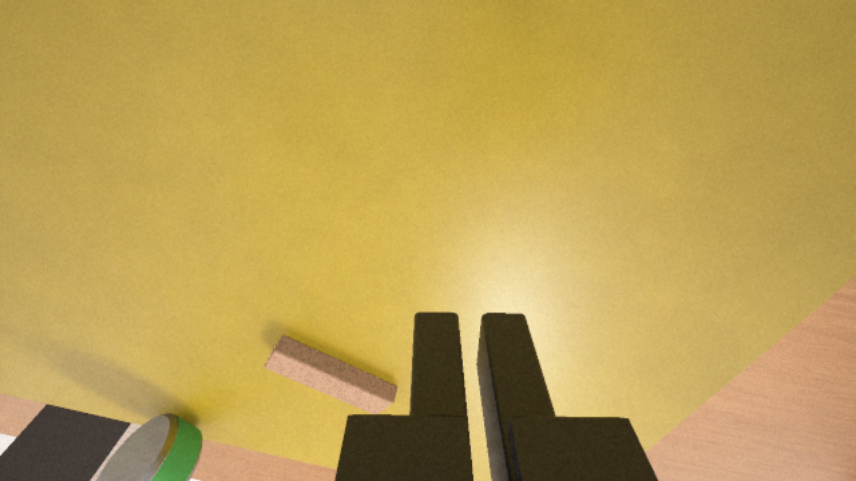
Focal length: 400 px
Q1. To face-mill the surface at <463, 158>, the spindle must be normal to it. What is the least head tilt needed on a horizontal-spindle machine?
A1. 90 deg

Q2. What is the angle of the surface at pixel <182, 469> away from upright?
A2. 2 deg

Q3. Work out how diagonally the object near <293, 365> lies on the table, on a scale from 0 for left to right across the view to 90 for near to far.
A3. 30 deg

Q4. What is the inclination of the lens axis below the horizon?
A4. 47 deg

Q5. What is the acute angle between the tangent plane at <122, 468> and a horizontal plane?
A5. 90 deg

